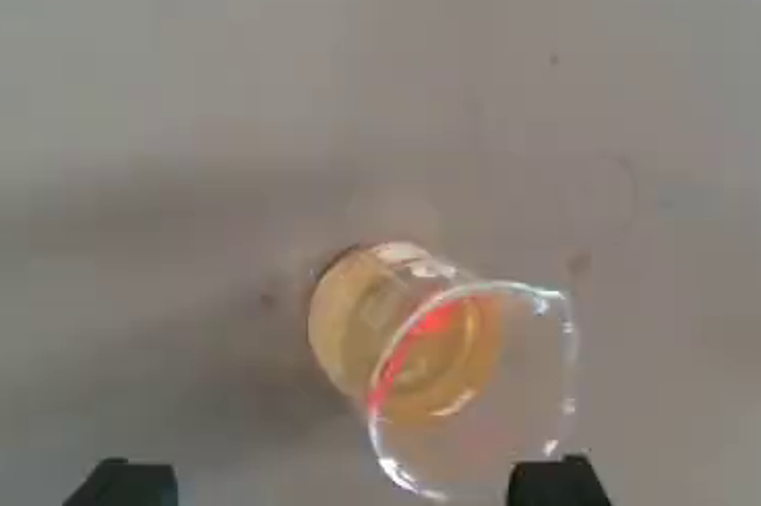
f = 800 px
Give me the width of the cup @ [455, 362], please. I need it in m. ~0.073m
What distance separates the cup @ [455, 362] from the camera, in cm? ~32.4cm
